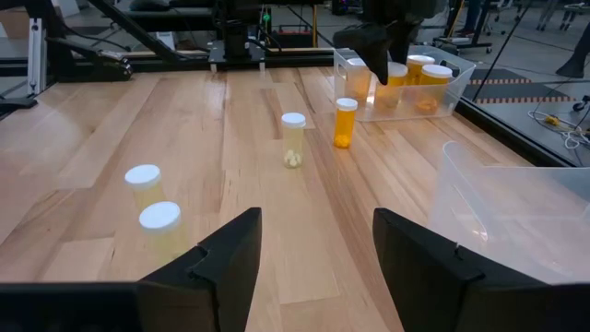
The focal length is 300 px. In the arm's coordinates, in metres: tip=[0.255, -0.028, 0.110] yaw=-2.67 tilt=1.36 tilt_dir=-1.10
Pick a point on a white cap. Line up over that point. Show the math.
White cap: at (142, 176)
Where the gripper would land: below the image
Gap right in the image ≈ -0.134 m
Gap up in the image ≈ 0.118 m
Image right, in the arm's axes = (cos(yaw), sin(yaw)) = (cos(-2.67), sin(-2.67)) = (-0.891, -0.454)
Image up, in the arm's axes = (-sin(yaw), cos(yaw)) = (0.454, -0.891)
Move = gap right · image right + gap up · image up = -0.134 · (-0.891, -0.454) + 0.118 · (0.454, -0.891) = (0.173, -0.044) m
New position = tip + move = (0.255, -0.028) + (0.173, -0.044) = (0.428, -0.072) m
Distance to move = √(0.173² + (-0.044)²) = 0.179 m
Lined up to begin with (within 0.02 m)? 0.179 ≥ 0.02, so no
